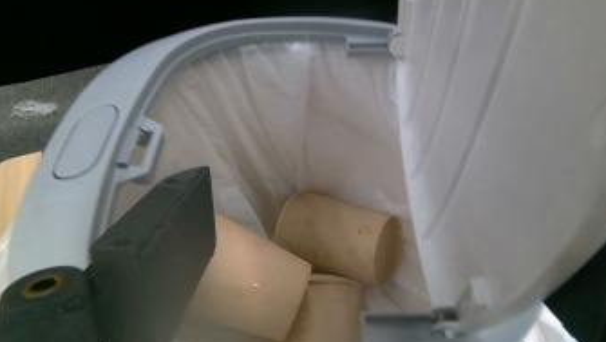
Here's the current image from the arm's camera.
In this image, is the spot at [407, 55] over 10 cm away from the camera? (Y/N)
Y

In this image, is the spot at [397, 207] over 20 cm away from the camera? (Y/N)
Y

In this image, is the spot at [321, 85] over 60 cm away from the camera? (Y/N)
N

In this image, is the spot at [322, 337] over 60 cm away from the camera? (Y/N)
N

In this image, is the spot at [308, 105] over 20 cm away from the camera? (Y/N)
Y

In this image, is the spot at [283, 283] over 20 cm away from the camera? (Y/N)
Y

